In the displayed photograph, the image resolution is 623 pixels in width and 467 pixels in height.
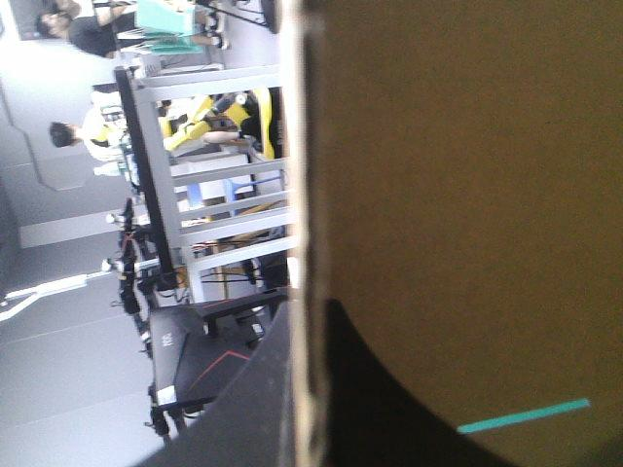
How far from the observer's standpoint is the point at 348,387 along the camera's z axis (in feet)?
0.257

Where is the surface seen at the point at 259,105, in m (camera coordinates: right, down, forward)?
(-0.359, -0.777, 3.588)

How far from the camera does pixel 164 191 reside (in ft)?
6.197

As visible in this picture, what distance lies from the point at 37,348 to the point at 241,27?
325.9cm

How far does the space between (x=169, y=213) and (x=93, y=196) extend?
140.99 inches

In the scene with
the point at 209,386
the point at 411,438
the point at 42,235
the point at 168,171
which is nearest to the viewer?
the point at 411,438

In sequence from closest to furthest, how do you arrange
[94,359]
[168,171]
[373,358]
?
[373,358], [168,171], [94,359]

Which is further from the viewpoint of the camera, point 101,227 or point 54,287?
point 101,227

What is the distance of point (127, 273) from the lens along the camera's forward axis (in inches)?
81.47

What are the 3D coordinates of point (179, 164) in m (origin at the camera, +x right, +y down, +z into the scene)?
(-1.166, -0.408, 4.392)

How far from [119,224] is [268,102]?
143.9cm

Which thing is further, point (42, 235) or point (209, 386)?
point (42, 235)

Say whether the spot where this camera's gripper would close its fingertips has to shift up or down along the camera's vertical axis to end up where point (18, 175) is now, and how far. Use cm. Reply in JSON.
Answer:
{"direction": "up", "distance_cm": 36.7}

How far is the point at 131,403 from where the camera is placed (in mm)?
3628

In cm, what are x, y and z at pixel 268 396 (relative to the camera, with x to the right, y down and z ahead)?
(-0.6, 2.9, 7.6)

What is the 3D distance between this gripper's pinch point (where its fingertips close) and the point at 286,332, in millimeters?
24

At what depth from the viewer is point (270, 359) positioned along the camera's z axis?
0.088 m

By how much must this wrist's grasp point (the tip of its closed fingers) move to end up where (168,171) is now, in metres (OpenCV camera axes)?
(-0.543, -0.180, 1.763)

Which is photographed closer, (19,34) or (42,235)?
(19,34)

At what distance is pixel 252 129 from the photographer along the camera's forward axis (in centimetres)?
381.2

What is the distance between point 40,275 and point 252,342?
399.7 cm

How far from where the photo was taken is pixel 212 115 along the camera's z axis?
136.14 inches

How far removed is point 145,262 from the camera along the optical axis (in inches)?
83.79

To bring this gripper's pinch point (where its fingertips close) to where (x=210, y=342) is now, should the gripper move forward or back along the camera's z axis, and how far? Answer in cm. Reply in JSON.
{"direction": "forward", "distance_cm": 141.4}

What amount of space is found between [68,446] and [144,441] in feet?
1.662

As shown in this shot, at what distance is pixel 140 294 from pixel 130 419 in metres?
1.865

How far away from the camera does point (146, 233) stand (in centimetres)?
231.8
